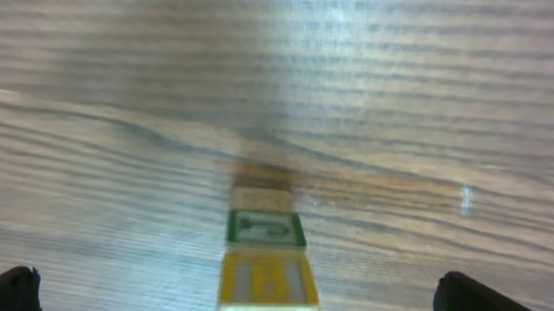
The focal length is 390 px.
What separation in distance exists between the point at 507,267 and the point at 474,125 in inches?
3.28

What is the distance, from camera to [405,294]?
219 mm

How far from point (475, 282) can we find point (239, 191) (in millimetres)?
123

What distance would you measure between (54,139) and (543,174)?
243mm

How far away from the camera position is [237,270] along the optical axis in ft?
0.41

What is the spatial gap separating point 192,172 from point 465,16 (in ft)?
0.48

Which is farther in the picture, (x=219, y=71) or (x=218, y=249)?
(x=218, y=249)

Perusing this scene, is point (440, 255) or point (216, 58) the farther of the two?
point (440, 255)

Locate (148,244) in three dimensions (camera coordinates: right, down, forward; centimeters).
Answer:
(-6.7, 4.6, 20.0)

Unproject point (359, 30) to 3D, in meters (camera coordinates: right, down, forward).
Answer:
(0.037, -0.057, 0.178)

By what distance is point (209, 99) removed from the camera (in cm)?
18.1

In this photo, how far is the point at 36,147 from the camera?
0.18 meters

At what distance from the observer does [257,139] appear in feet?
0.62

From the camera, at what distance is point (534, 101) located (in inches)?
7.60

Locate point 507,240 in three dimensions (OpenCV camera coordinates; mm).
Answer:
(121, 45, 213)

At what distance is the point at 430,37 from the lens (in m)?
0.18

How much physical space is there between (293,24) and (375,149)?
7.2cm

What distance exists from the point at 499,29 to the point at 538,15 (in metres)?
0.02

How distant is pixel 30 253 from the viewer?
0.648ft

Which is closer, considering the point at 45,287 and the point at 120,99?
the point at 120,99

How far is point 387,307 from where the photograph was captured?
8.70 inches
